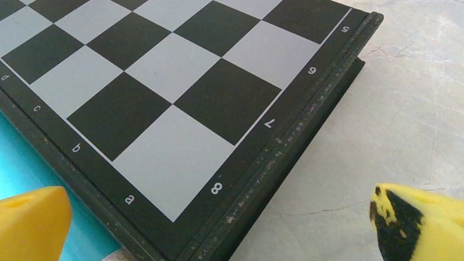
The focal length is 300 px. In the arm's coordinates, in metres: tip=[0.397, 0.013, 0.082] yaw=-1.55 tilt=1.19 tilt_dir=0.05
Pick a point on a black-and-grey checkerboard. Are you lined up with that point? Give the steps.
Black-and-grey checkerboard: at (148, 55)
Going straight down, the gripper lands at: (225, 229)
Offset right in the picture: about -0.043 m
Offset up in the picture: about 0.097 m
Picture right, in the arm's axes = (cos(yaw), sin(yaw)) = (cos(-1.55), sin(-1.55)) = (0.021, -1.000)
Picture up, in the arm's axes = (-sin(yaw), cos(yaw)) = (1.000, 0.021)
Move = offset right * picture right + offset up * picture up = -0.043 * (0.021, -1.000) + 0.097 * (1.000, 0.021) = (0.096, 0.045) m
Target = tip + move = (0.397, 0.013) + (0.096, 0.045) = (0.493, 0.058) m
Length of the move = sqrt(0.096^2 + 0.045^2) = 0.106 m
Lined up (within 0.02 m)? 0.106 >= 0.02, so no
